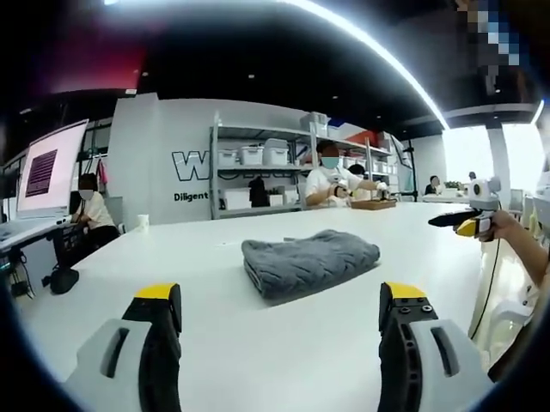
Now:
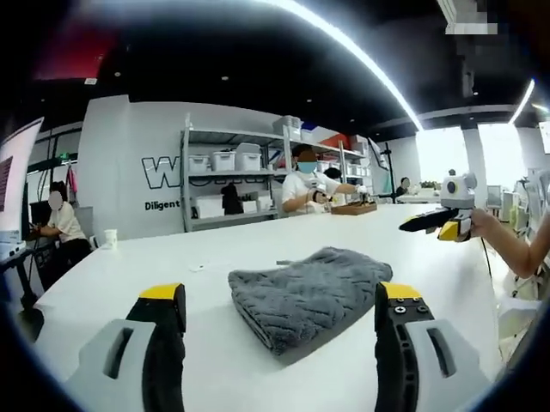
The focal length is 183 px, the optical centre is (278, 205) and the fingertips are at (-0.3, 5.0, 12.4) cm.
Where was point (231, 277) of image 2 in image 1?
[244, 244]
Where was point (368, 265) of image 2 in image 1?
[356, 243]
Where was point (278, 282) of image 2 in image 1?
[280, 251]
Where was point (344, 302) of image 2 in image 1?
[325, 266]
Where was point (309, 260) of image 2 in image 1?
[311, 238]
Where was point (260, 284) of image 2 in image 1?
[265, 250]
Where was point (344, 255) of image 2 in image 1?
[340, 236]
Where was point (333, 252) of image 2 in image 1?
[332, 233]
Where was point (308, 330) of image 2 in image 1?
[291, 280]
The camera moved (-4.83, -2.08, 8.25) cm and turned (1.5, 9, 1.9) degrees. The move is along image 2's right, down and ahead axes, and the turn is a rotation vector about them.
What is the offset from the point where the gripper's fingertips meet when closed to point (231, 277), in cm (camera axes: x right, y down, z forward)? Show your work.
In image 1: (244, 244)
Lens distortion: too large to triangulate
Depth by eye: about 25.7 cm
Right of the camera: about -7.1 cm
Down from the camera: about 11.0 cm
Offset = (right, down, depth) - fingertips = (-7.1, 11.0, 25.7) - (-0.3, 5.0, 12.4) = (-6.8, 6.0, 13.3) cm
Between the fingers? no
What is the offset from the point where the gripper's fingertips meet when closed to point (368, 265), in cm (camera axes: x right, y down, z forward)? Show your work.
In image 1: (356, 243)
Lens distortion: too large to triangulate
Depth by eye: about 27.7 cm
Right of the camera: about 15.6 cm
Down from the camera: about 10.4 cm
Offset = (right, down, depth) - fingertips = (15.6, 10.4, 27.7) - (-0.3, 5.0, 12.4) = (15.9, 5.4, 15.3) cm
Between the fingers? no
